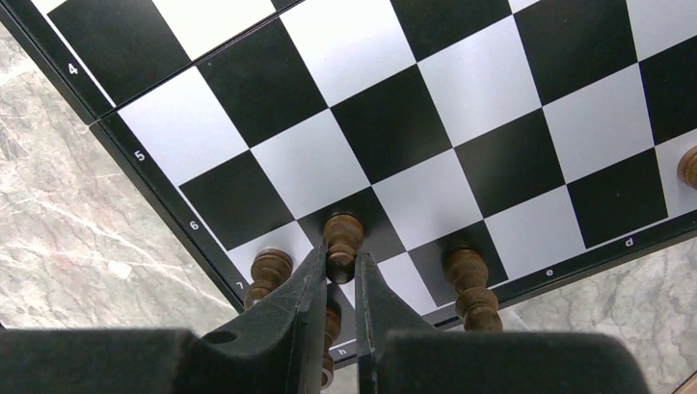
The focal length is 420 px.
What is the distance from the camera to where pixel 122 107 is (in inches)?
5.57

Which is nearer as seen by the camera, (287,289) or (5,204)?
(287,289)

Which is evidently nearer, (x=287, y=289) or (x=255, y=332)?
(x=255, y=332)

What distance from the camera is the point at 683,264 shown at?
0.183 m

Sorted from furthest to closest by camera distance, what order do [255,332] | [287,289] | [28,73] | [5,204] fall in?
[5,204] → [28,73] → [287,289] → [255,332]

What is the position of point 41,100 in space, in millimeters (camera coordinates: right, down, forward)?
(-114, -36, 158)

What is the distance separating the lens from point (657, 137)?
14.1 cm

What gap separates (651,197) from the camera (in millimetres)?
150

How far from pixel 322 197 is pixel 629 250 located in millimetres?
123

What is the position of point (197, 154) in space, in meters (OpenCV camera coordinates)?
(-0.053, -0.015, 0.148)

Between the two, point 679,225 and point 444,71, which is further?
point 679,225

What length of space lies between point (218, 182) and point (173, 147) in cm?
1.9

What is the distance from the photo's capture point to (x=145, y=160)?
0.150 metres

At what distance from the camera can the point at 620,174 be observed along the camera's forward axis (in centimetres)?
14.7

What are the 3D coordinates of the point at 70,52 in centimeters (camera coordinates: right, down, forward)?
(-8.8, -4.6, 13.4)

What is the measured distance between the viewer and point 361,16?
127 millimetres

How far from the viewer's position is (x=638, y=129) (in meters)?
0.140

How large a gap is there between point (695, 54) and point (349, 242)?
0.414ft

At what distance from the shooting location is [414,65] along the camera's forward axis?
0.435 feet

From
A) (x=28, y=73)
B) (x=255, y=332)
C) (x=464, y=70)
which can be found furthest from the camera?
(x=28, y=73)

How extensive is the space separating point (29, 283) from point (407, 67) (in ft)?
0.643

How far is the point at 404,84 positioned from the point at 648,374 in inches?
8.10

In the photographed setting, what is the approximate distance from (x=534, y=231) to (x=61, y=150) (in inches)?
7.36
